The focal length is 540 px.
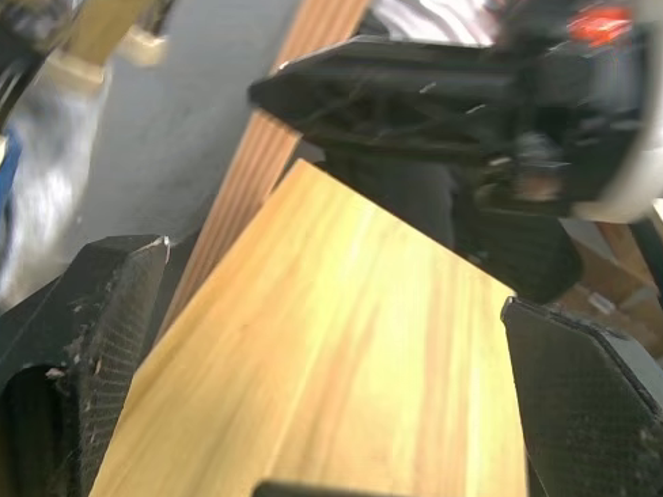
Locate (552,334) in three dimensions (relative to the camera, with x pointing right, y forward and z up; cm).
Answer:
(3.6, 8.9, -1.4)

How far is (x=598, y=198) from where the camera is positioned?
138 millimetres

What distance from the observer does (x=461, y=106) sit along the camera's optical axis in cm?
13.1

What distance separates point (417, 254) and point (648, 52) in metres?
0.355

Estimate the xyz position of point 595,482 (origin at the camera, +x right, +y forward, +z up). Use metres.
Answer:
(0.035, 0.073, -0.031)

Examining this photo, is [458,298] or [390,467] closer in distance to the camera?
[390,467]

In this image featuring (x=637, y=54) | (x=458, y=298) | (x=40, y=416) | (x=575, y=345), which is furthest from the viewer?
(x=458, y=298)

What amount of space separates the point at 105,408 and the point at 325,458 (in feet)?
0.712

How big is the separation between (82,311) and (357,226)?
0.409 meters

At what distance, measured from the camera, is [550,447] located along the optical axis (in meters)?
0.083

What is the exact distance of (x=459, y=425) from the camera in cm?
33.8

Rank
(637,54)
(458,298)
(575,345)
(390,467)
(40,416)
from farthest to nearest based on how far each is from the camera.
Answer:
(458,298), (390,467), (637,54), (575,345), (40,416)

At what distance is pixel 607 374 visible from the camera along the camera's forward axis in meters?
0.076

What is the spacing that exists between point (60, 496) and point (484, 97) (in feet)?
0.382

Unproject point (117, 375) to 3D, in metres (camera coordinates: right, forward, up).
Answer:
(-0.030, 0.072, -0.018)

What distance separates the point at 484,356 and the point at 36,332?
376mm

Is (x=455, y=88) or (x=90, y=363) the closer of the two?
(x=90, y=363)

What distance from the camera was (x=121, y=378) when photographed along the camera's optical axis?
0.074 meters

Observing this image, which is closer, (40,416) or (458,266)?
(40,416)

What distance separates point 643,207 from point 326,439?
0.638 ft

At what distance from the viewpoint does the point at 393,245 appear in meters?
0.471

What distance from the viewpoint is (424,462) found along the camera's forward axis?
30.3 cm

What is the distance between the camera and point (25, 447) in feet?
0.194
